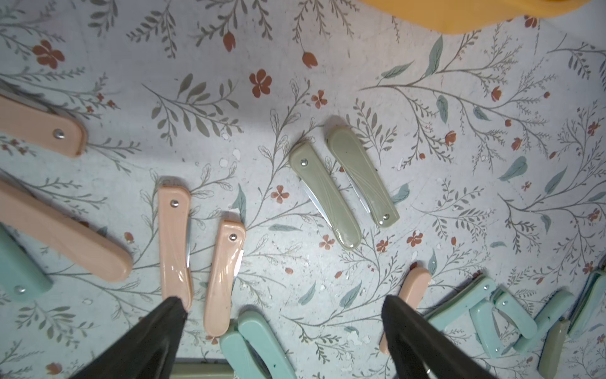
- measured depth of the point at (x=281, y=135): 6.5 in
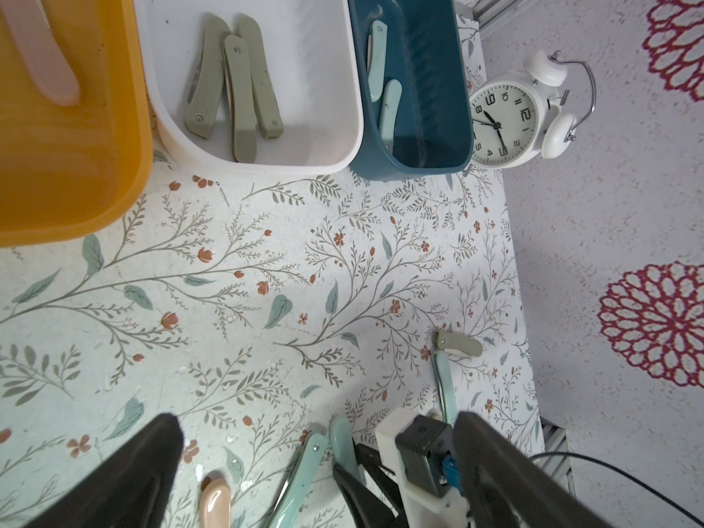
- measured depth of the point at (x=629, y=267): 20.3 in
